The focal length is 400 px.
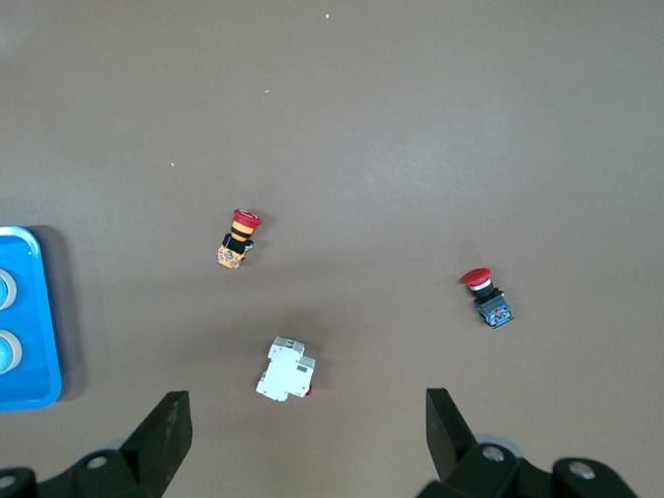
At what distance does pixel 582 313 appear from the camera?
0.566 m

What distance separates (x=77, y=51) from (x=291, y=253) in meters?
0.407

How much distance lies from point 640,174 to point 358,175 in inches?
15.18

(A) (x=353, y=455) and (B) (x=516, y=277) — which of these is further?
(A) (x=353, y=455)

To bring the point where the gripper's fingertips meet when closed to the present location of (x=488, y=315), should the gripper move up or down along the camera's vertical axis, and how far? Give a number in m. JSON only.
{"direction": "down", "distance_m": 0.029}

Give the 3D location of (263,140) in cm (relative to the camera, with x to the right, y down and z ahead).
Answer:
(-9.9, -15.2, 55.6)

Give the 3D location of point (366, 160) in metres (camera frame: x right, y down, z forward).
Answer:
(0.045, -0.125, 0.554)

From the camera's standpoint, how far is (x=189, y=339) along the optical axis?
589 millimetres

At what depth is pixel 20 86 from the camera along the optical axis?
1.829ft

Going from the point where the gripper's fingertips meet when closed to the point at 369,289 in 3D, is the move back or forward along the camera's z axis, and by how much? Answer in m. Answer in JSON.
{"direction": "forward", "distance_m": 0.409}

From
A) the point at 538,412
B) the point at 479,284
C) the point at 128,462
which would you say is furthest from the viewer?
the point at 538,412

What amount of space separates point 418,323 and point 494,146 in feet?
0.874

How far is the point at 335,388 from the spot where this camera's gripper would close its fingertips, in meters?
0.450

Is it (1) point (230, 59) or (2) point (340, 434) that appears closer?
(1) point (230, 59)

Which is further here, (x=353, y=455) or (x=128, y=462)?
(x=353, y=455)

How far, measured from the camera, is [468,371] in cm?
58.1

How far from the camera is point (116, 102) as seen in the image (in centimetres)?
55.6

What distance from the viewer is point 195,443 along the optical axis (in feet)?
1.988

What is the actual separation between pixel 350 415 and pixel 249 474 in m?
0.182

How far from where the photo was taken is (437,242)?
56.3 cm

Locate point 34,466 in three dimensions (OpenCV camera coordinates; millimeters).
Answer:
(-464, 334, 617)

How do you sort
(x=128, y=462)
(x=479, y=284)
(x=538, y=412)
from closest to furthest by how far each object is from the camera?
(x=128, y=462)
(x=479, y=284)
(x=538, y=412)

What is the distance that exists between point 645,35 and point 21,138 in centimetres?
86.4

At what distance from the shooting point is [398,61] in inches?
21.22

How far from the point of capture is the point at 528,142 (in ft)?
1.786

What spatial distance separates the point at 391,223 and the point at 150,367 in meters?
0.414

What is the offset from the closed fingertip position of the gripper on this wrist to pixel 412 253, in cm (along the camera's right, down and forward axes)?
(12.1, -5.5, 40.2)
